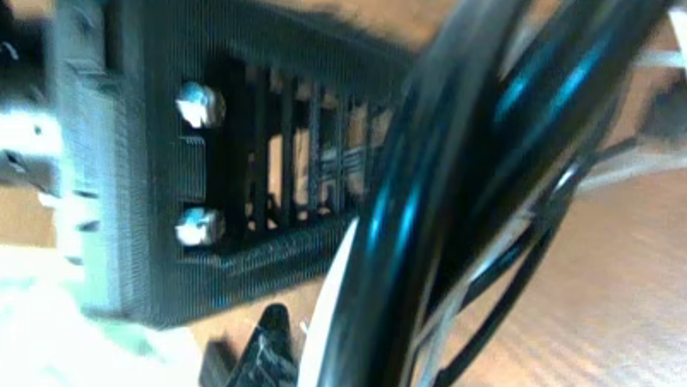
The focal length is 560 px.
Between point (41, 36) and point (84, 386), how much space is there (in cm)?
106.5

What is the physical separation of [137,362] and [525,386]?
3.039ft

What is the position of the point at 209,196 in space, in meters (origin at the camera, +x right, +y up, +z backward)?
(-0.024, 0.000, -0.098)

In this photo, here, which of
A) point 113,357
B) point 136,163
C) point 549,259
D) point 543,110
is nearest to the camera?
point 543,110

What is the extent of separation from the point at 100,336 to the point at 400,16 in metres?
0.86

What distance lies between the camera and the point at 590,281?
29.9 cm

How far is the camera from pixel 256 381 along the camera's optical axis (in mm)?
69

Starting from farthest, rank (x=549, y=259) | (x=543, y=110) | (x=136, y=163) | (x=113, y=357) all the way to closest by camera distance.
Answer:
(x=113, y=357), (x=549, y=259), (x=136, y=163), (x=543, y=110)

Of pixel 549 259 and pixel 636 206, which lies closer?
pixel 636 206

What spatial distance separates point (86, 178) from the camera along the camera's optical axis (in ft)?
0.33

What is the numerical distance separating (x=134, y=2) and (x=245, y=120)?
0.03m

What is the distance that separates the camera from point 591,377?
294 mm

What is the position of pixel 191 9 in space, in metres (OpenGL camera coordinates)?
(-0.024, 0.029, -0.085)

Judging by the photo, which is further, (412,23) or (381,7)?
(381,7)

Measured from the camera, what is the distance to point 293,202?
0.11 m

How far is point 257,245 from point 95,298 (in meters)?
0.03

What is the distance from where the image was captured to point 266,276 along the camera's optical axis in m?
0.10

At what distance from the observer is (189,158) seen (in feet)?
0.31

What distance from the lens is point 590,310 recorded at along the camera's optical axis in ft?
0.98

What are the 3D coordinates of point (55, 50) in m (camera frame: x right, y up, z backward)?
(-0.058, 0.029, -0.106)

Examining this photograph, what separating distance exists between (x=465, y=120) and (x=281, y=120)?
0.04m

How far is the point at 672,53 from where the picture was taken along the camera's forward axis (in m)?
0.28

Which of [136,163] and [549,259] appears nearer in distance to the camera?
[136,163]
